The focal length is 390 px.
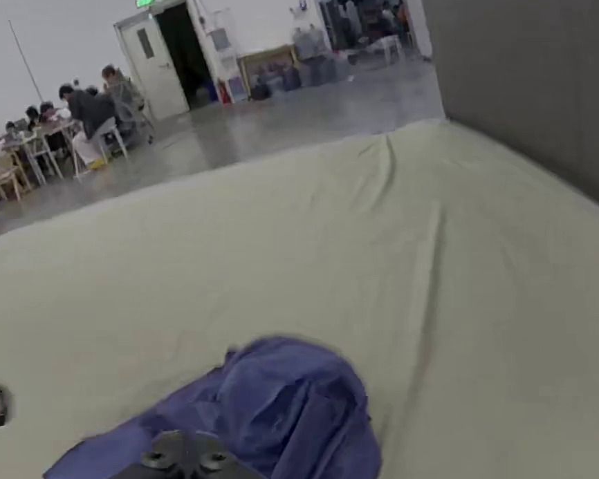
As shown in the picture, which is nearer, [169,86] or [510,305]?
[510,305]

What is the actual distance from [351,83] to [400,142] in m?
4.895

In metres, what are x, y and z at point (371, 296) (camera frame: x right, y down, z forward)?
(0.114, 0.087, 0.614)

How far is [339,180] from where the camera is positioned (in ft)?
3.437

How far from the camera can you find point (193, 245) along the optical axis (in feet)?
2.919

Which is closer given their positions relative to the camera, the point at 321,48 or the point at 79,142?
the point at 79,142

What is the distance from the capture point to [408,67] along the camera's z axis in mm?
6031

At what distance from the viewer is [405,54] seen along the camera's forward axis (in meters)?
6.794

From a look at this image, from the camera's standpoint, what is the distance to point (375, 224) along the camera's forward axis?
0.809 meters

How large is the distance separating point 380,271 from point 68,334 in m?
0.603

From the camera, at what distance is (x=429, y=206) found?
0.831 m

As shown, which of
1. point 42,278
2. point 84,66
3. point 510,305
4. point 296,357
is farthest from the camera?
point 84,66

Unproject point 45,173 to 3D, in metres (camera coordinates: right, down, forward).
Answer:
(-3.825, -1.089, 5.087)

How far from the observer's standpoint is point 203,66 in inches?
261.16

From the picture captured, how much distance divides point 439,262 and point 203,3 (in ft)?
22.356

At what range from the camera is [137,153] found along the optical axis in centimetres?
482.4

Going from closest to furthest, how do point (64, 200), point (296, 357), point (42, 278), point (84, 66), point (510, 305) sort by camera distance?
point (296, 357), point (510, 305), point (42, 278), point (64, 200), point (84, 66)

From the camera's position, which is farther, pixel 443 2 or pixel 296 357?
pixel 443 2

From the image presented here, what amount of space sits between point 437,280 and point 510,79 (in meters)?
0.636

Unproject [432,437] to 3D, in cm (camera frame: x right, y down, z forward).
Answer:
(15.7, 20.7, 38.6)

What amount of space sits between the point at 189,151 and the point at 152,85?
326.8 cm

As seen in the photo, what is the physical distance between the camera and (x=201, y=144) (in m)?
4.287

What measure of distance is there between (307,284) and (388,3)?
729.3cm
